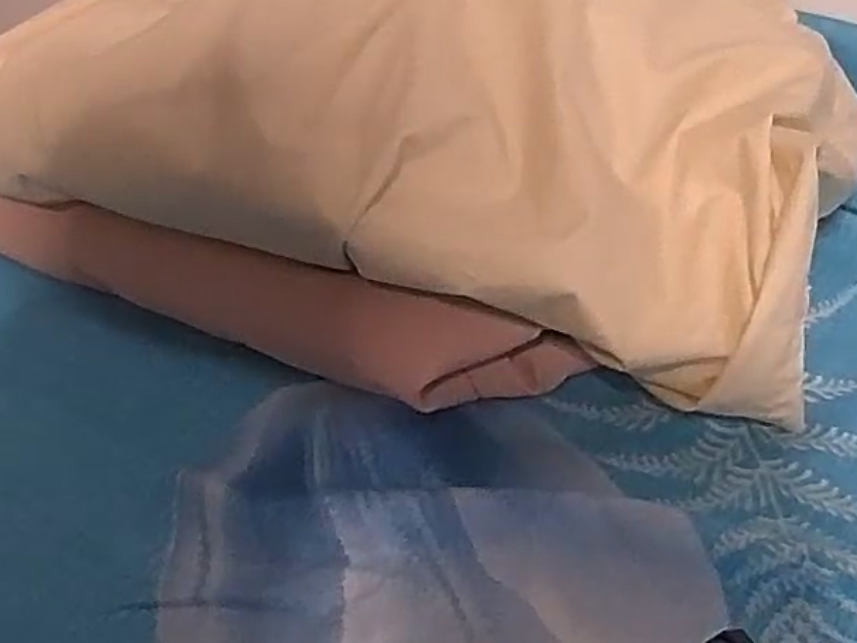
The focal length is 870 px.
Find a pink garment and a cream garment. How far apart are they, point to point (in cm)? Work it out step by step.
Pink garment: at (418, 351), depth ≈ 21.8 cm
Cream garment: at (575, 127), depth ≈ 19.8 cm
Gap in the image plane ≈ 6.5 cm
Depth gap = 21.8 - 19.8 = 2.0 cm
Straight-line distance = √(gap in the image plane² + depth gap²) = √(6.5² + 2.0²) = 6.8 cm
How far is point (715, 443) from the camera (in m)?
0.200
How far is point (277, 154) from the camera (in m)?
0.228
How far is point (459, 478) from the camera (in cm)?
21.0
